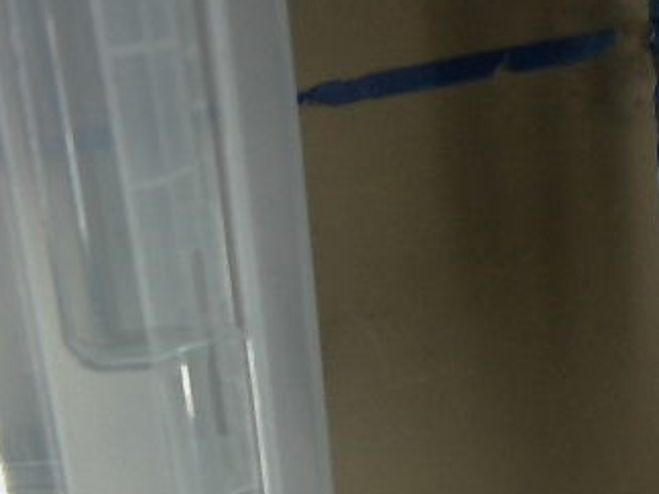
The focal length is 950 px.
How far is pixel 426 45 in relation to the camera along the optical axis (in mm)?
360

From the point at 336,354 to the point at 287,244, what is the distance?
0.208 metres

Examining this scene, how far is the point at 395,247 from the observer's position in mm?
379

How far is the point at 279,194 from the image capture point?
0.605 ft

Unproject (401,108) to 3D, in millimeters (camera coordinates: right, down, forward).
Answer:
(28, -53, 366)

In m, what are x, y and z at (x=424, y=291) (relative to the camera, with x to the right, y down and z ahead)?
(0.038, 0.018, 0.383)

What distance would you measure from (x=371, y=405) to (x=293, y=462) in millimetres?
202

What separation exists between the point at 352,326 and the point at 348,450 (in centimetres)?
5.6

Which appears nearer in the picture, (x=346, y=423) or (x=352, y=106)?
(x=352, y=106)

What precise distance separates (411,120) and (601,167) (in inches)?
2.99

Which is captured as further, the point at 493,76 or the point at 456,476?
the point at 456,476

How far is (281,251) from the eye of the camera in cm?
18.6

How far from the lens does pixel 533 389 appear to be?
394 millimetres

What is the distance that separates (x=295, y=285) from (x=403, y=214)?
19.2 cm

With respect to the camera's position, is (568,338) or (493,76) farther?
(568,338)

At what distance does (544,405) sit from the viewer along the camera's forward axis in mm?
396

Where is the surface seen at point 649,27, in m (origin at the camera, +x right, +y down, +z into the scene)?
(0.119, -0.082, 0.360)

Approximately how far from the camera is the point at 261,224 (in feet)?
0.605

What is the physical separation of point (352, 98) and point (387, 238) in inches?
2.24

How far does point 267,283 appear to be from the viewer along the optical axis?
0.612 feet

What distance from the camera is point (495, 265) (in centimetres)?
38.1
